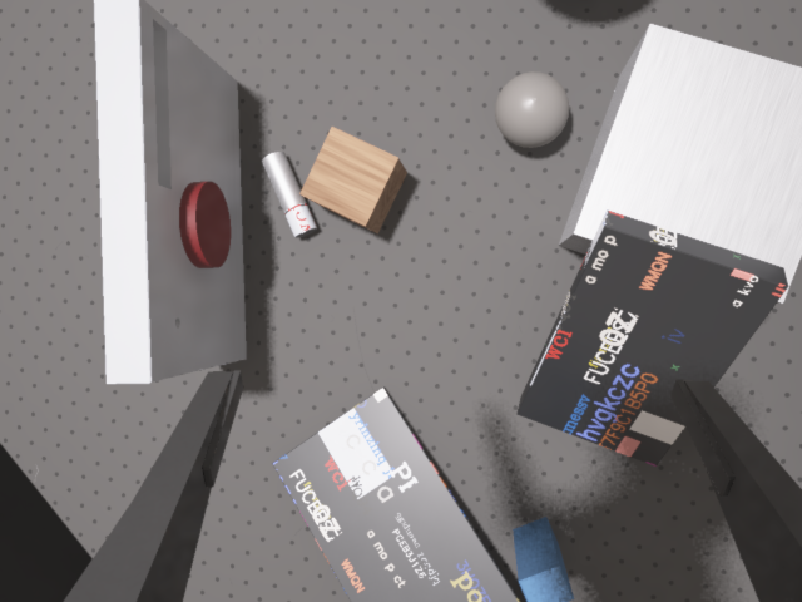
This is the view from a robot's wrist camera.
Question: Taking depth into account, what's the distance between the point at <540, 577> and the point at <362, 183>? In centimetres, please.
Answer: 21.5 centimetres.

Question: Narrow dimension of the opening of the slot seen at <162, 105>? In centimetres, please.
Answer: 1.3 centimetres.

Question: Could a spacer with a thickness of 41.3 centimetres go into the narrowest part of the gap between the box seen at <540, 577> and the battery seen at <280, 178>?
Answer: No.

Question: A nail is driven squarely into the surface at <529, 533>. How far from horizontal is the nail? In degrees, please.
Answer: 0°.

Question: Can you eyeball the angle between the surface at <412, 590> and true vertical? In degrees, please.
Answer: 81°.

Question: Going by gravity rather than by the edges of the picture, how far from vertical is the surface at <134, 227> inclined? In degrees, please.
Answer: 90°.

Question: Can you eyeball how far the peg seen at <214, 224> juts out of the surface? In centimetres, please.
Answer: 0.8 centimetres.

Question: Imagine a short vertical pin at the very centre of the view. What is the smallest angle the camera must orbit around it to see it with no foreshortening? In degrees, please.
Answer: 83°.

